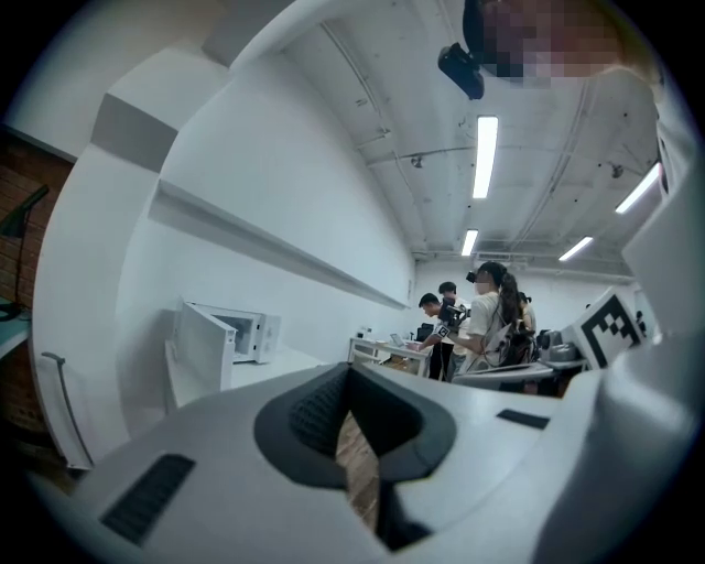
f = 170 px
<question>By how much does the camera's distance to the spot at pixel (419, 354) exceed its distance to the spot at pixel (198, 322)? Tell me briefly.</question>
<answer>1.256 m more distance.</answer>
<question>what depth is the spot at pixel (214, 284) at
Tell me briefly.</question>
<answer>Maybe 0.790 m.</answer>
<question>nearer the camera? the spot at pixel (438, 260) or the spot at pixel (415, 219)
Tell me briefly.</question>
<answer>The closer one is the spot at pixel (415, 219).</answer>
